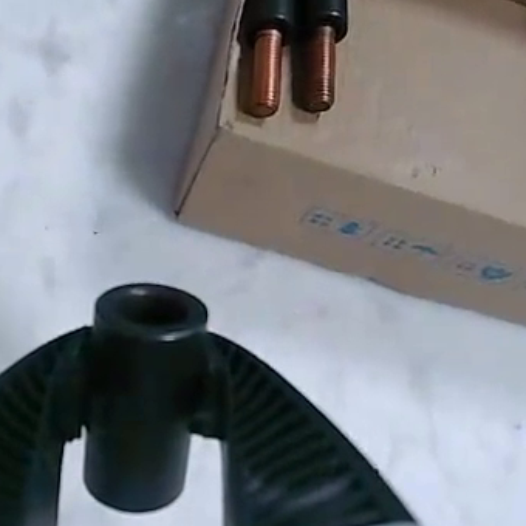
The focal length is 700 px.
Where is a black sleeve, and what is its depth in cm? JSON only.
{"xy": [141, 410], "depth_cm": 12.2}
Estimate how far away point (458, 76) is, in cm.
26.3
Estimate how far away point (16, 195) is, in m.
0.209
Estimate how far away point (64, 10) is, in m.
0.241
